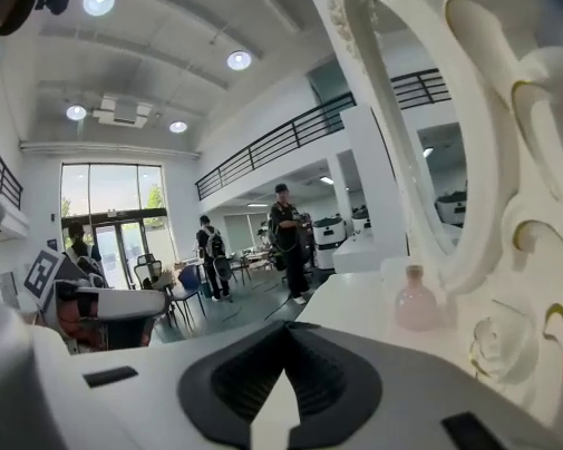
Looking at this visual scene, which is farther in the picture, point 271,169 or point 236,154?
point 236,154

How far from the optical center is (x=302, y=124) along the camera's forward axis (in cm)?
371.2

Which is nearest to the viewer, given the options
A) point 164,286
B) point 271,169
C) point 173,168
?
point 164,286

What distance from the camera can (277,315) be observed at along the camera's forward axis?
1959mm

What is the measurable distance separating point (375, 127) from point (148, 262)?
351.4cm

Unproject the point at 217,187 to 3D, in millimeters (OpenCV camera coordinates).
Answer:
(-2220, -1327, 5676)

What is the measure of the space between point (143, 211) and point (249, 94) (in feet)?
16.47

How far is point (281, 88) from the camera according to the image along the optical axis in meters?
3.85

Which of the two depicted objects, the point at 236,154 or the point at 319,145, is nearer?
the point at 319,145

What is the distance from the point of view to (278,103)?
3996 mm

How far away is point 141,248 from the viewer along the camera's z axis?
455.7cm

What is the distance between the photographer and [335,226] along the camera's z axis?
8.600 feet

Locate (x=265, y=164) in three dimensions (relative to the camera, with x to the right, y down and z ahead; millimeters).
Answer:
(-408, -1593, 4296)

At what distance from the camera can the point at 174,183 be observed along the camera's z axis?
569.6cm

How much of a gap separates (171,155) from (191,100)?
2.18 metres

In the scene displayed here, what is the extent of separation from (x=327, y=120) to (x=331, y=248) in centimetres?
285.8

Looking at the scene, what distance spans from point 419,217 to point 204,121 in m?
7.30

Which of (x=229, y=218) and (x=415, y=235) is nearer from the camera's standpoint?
(x=415, y=235)

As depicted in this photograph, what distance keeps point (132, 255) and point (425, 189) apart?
21.351 feet

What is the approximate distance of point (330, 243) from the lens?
2.68 m

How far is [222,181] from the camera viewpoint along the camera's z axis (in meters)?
5.46

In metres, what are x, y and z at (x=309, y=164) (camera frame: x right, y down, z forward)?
(0.612, -1.353, 3.620)

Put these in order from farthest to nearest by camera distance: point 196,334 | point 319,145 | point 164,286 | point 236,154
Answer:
1. point 236,154
2. point 319,145
3. point 164,286
4. point 196,334
